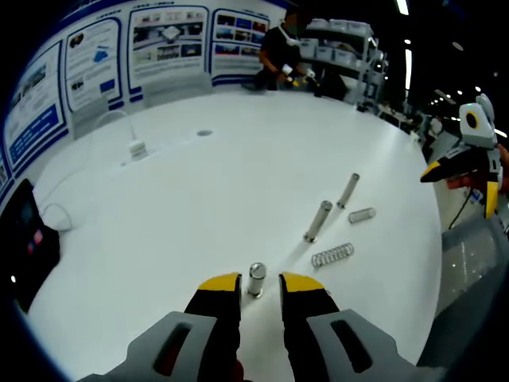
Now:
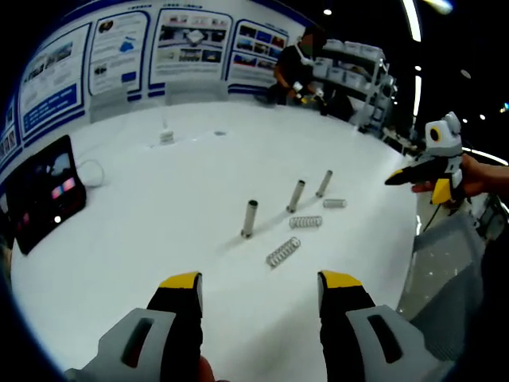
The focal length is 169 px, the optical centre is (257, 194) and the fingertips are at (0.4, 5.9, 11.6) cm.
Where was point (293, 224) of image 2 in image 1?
[317, 260]
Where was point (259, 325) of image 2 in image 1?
out of view
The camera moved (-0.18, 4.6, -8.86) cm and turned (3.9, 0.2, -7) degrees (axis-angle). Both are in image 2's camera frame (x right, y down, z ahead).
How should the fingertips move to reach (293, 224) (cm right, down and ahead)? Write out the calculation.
Same point in image 1: (317, 260)
Lens distortion: too large to triangulate
Depth: about 24.4 cm
Right of the camera: about 5.4 cm
Down from the camera: about 4.3 cm
Offset = (right, down, depth) - fingertips = (5.4, 4.3, 24.4) - (0.4, 5.9, 11.6) = (5.0, -1.6, 12.8) cm
Would closing now pinch that exact spot? no
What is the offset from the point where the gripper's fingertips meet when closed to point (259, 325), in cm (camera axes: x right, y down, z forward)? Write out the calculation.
Same point in image 1: out of view, so can't triangulate
Depth: about 13.3 cm
Right of the camera: about 0.2 cm
Down from the camera: about 13.1 cm
Offset = (right, down, depth) - fingertips = (0.2, 13.1, 13.3) - (0.4, 5.9, 11.6) = (-0.2, 7.2, 1.7) cm
Would closing now pinch that exact spot? no
